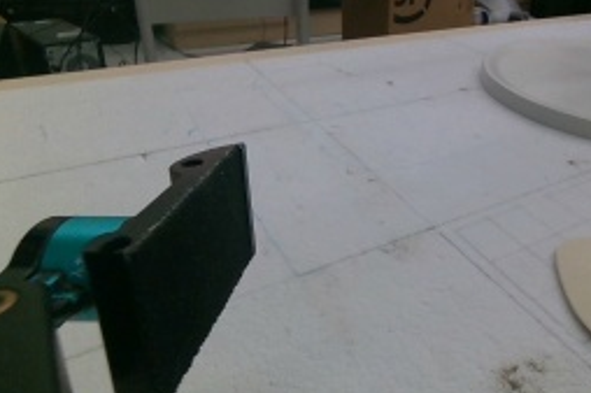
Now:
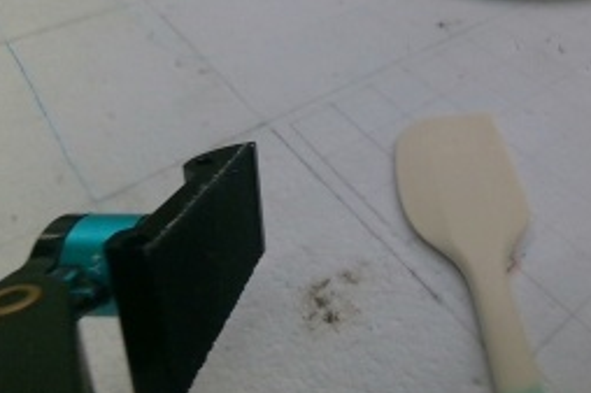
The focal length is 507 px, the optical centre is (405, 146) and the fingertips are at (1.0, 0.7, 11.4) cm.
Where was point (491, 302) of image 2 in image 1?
out of view
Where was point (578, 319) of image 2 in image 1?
out of view
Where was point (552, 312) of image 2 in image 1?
out of view
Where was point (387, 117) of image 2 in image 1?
[540, 234]
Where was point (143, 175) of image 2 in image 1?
[335, 258]
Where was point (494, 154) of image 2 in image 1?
out of view
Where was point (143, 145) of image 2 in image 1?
[331, 233]
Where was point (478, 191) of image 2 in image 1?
out of view
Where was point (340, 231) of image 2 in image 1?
[519, 325]
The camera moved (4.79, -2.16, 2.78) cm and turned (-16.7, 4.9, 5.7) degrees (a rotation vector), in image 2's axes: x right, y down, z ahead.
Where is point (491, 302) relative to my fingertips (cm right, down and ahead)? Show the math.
Same point in image 1: out of view, so can't triangulate
Depth by eye ≈ 14.3 cm
Right of the camera = (x − centre x) × depth ÷ focal length = (491 − 405) × 14.3 ÷ 507 = 2.4 cm
Down from the camera = (y − centre y) × depth ÷ focal length = (302 − 146) × 14.3 ÷ 507 = 4.4 cm
From the fingertips = (right, down, depth) − fingertips = (2.4, 4.4, 14.3) − (1.0, 0.7, 11.4) = (1.4, 3.7, 2.9) cm
Between the fingers? no
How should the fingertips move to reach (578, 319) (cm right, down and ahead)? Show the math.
Same point in image 1: out of view, so can't triangulate
Depth by eye ≈ 14.1 cm
Right of the camera = (x − centre x) × depth ÷ focal length = (578 − 405) × 14.1 ÷ 507 = 4.8 cm
Down from the camera = (y − centre y) × depth ÷ focal length = (319 − 146) × 14.1 ÷ 507 = 4.8 cm
From the fingertips = (right, down, depth) − fingertips = (4.8, 4.8, 14.1) − (1.0, 0.7, 11.4) = (3.8, 4.1, 2.7) cm
Between the fingers? no
